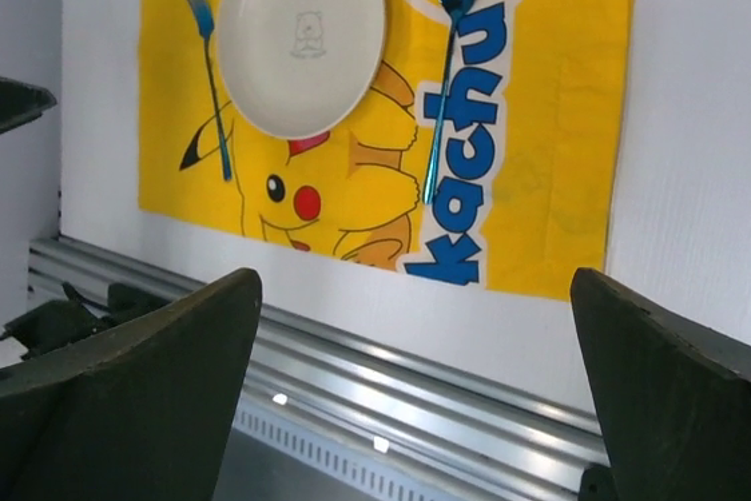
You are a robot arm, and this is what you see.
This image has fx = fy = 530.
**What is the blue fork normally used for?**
It is used for picking up and eating food.

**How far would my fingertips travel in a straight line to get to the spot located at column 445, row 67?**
Roughly 31.6 centimetres

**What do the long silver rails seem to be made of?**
metal, probably aluminium

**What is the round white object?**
a plate with a bear drawing

